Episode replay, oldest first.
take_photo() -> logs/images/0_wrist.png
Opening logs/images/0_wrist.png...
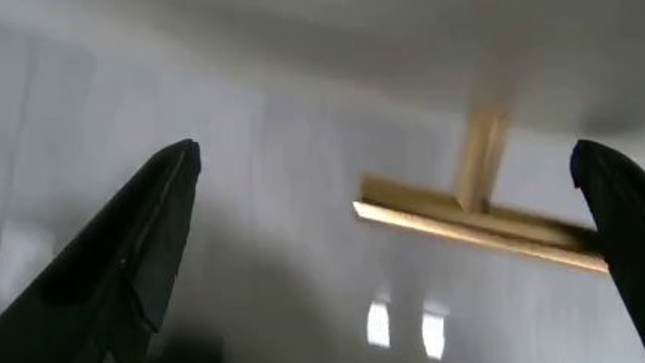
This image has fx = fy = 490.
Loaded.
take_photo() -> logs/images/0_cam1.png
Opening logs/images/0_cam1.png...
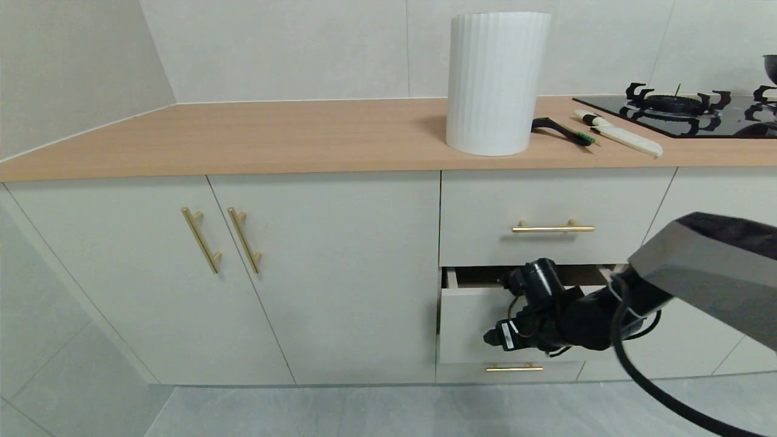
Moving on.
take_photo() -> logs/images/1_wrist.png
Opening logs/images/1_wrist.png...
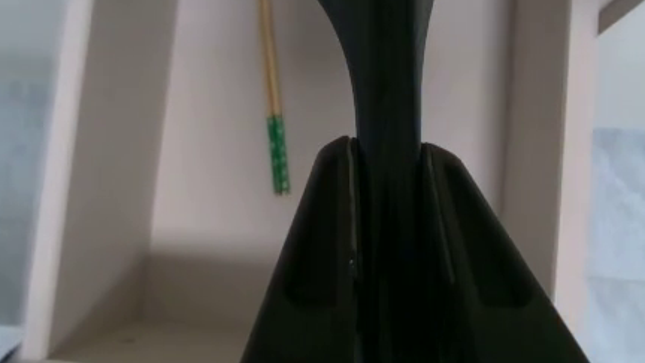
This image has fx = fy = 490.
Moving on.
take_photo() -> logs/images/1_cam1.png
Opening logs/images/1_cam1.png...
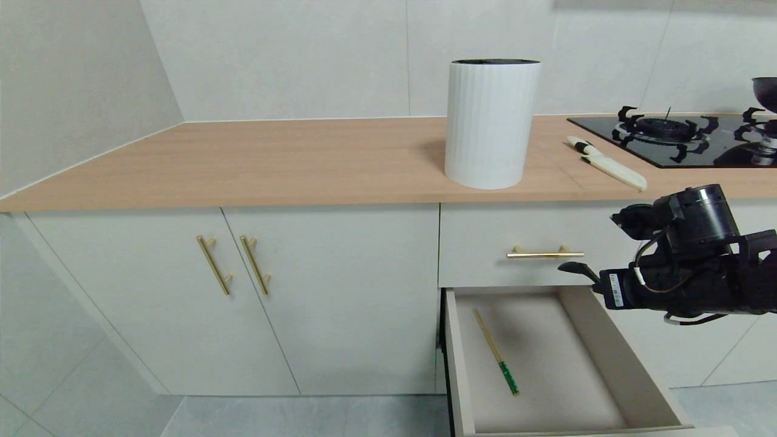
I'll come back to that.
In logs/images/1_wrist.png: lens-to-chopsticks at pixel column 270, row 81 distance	47.7 cm.
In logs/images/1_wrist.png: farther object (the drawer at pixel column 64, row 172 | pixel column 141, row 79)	Pixel column 141, row 79.
